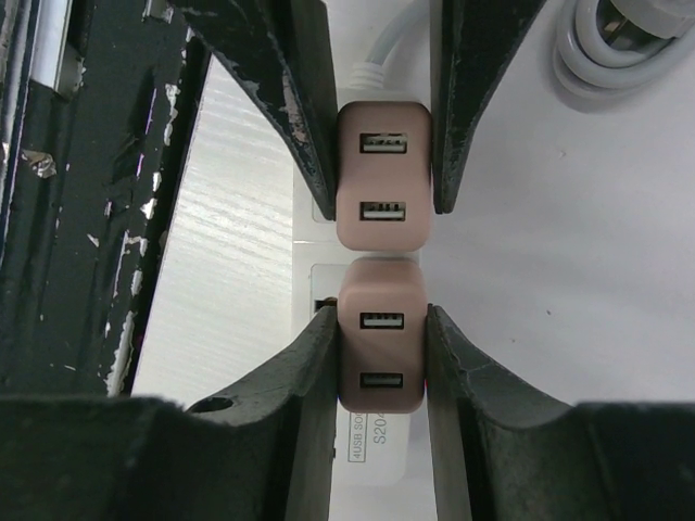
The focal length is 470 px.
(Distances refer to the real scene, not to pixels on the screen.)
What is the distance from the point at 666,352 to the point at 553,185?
0.097 meters

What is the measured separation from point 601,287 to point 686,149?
0.225ft

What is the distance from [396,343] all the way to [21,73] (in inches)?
7.37

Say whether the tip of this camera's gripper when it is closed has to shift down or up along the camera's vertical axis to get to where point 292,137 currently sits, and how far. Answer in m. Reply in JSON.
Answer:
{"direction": "up", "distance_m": 0.045}

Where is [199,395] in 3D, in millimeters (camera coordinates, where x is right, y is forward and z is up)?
(-69, 226, -63)

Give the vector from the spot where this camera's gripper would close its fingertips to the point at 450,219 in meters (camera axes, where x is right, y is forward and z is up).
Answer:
(0.034, 0.052, 0.035)

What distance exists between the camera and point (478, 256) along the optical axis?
204mm

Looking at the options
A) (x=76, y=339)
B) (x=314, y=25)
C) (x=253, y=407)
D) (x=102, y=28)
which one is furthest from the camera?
(x=76, y=339)

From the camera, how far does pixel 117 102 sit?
7.91 inches

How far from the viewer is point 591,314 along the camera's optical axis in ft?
0.673

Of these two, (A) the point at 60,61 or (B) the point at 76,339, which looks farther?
(B) the point at 76,339

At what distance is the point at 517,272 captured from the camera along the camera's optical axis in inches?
8.03

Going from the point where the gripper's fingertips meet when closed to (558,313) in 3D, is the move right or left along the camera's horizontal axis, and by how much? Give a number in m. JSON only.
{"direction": "right", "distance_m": 0.085}

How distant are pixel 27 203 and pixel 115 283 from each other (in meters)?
0.049

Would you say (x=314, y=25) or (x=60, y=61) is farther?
(x=60, y=61)

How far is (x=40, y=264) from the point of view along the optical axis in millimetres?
216

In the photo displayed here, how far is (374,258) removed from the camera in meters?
0.156

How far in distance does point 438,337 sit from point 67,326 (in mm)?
184

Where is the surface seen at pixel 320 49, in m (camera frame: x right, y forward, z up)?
(-0.006, 0.112, 0.050)

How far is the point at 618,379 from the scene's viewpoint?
0.690ft

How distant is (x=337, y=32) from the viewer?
190mm

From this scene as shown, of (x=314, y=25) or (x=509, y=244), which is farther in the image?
(x=509, y=244)

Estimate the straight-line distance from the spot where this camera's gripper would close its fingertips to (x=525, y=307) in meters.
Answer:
0.091

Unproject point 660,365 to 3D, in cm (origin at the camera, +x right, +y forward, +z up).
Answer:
(14.7, 20.8, -4.9)

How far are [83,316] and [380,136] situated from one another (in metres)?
0.169

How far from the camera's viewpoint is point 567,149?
19.2 cm

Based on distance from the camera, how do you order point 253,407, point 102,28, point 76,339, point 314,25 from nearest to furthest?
1. point 253,407
2. point 314,25
3. point 102,28
4. point 76,339
